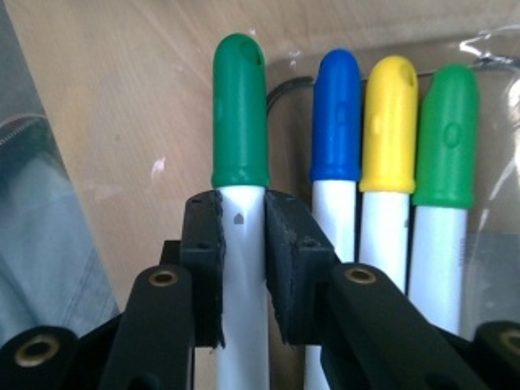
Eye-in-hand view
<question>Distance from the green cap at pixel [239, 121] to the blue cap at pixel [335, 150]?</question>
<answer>4.1 cm</answer>
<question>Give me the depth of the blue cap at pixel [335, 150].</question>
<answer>12.1 cm</answer>
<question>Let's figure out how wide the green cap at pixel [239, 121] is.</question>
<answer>1.6 cm</answer>
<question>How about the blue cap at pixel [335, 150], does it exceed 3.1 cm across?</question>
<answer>nope</answer>
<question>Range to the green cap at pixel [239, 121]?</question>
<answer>10.1 cm</answer>
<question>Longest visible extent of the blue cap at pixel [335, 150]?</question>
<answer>4.7 cm</answer>
